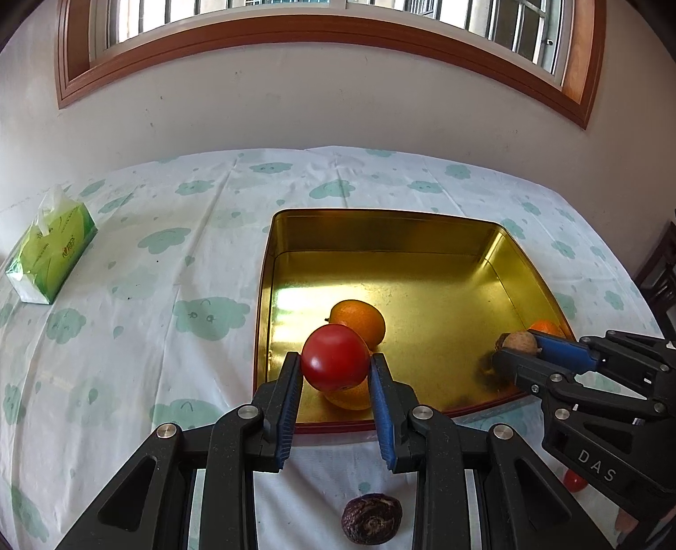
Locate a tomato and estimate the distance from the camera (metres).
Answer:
[335, 356], 0.106 metres

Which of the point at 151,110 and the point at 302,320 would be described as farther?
the point at 151,110

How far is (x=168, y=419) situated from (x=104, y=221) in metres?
0.33

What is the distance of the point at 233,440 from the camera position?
6.1 centimetres

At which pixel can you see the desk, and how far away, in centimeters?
(133, 300), 20.4 centimeters

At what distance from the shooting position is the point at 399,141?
1.903 ft

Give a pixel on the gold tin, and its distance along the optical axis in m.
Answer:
(390, 231), 0.256 m

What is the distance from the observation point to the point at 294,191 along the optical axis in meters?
0.35

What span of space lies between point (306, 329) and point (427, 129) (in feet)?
1.89

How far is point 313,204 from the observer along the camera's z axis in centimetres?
33.4

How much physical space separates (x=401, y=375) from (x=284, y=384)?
0.386 ft

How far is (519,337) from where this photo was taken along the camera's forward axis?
147 mm

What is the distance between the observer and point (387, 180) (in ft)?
1.32

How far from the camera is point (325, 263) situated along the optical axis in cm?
25.6

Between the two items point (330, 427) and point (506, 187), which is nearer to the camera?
point (330, 427)

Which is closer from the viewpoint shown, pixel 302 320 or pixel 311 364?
pixel 311 364

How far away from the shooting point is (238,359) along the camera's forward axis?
18.1 centimetres

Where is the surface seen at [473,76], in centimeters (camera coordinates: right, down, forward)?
(31.6, -47.1, 45.6)

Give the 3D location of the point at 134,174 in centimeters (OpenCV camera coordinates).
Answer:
(-38.8, -19.9, 39.1)

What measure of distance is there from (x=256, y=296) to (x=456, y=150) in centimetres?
62.1
